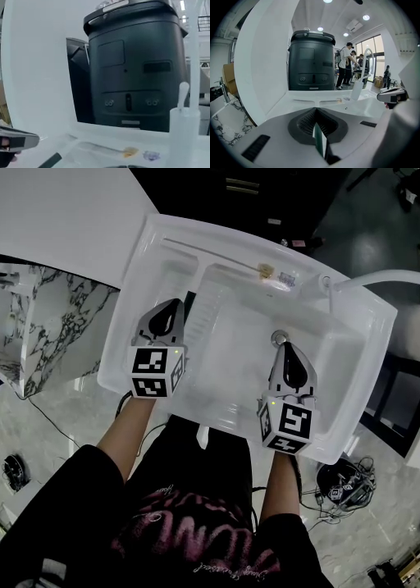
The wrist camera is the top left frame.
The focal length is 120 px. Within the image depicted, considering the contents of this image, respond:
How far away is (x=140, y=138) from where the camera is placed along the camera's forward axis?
0.925 feet

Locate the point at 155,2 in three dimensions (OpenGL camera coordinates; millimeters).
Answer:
(199, 364, -444)

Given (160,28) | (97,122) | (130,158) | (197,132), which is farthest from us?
(97,122)

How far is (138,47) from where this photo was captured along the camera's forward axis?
0.519 meters

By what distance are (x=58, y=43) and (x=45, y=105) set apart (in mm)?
264

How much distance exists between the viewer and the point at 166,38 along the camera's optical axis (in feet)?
1.530

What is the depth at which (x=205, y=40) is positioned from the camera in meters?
3.784

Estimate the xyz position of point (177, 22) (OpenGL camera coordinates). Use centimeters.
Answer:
(32.9, 31.4, -47.6)

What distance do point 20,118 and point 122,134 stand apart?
0.347 meters

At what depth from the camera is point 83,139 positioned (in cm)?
32.3

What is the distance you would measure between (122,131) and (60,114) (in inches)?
11.23

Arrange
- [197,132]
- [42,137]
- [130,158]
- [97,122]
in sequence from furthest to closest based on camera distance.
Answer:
[97,122] > [42,137] > [130,158] > [197,132]

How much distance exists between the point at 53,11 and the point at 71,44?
1.429 ft

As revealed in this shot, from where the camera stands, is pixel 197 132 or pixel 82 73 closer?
pixel 197 132

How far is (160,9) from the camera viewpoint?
0.465 m

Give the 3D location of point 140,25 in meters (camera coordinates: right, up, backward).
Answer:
(0.154, 0.274, -0.513)

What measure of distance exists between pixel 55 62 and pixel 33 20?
19.0 cm

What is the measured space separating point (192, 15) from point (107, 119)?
590mm

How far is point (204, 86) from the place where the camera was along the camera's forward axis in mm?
783

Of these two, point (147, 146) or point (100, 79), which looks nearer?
point (147, 146)

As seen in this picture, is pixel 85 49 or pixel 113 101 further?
pixel 85 49

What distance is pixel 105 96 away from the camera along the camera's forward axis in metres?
0.633

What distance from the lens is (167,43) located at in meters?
0.465
